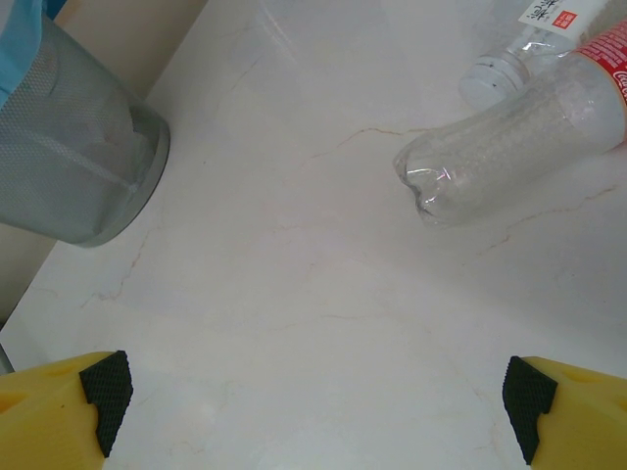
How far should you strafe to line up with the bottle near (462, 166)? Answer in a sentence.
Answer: The horizontal offset in the image from the tool tip to the bottle near (462, 166) is 0.084 m right.
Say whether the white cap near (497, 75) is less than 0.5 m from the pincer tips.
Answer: yes
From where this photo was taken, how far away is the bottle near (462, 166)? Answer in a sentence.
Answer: The bottle near (462, 166) appears at a camera distance of 0.221 m.
